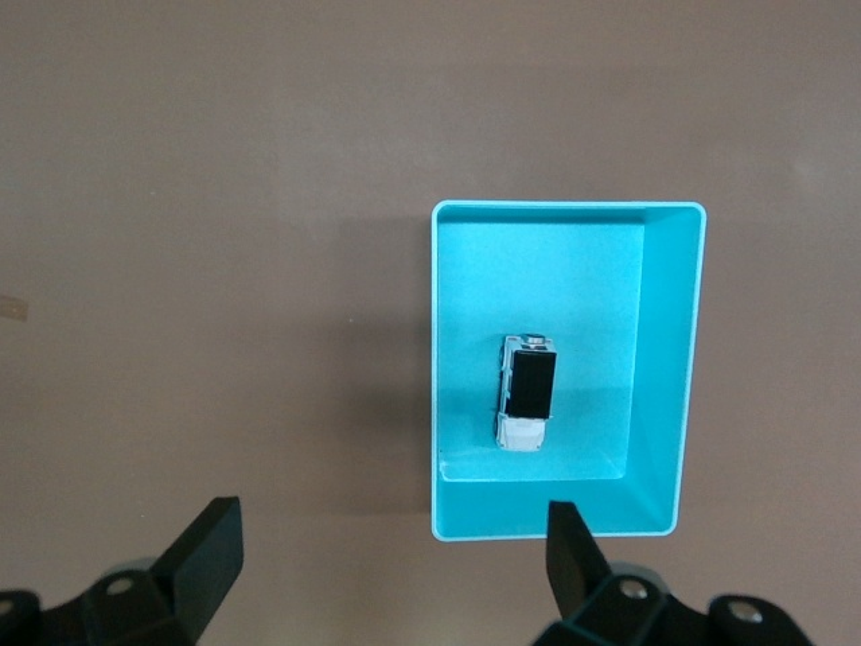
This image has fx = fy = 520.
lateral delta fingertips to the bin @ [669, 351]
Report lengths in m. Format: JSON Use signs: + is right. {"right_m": 0.244}
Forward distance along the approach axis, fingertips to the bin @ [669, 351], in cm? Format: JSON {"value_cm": 34.3}
